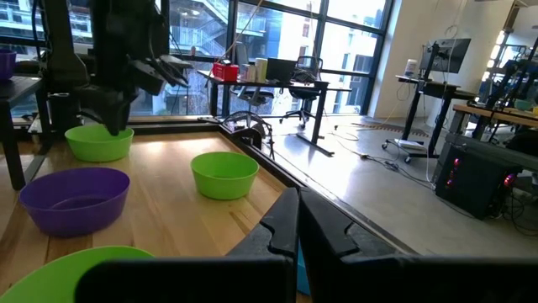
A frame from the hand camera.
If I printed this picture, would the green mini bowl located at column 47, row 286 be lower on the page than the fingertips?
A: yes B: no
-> A
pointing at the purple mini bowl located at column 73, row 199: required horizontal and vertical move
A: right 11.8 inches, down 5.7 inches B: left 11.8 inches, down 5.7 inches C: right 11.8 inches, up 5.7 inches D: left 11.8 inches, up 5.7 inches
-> B
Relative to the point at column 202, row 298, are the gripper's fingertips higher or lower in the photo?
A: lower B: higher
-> B
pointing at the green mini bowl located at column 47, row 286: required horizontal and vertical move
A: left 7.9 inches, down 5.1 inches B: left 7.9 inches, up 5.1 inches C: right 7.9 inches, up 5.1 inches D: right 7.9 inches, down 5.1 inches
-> A
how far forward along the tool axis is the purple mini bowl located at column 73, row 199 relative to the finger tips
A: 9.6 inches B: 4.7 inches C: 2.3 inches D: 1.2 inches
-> A
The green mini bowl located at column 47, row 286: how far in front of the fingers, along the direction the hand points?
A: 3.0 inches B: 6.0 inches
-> A
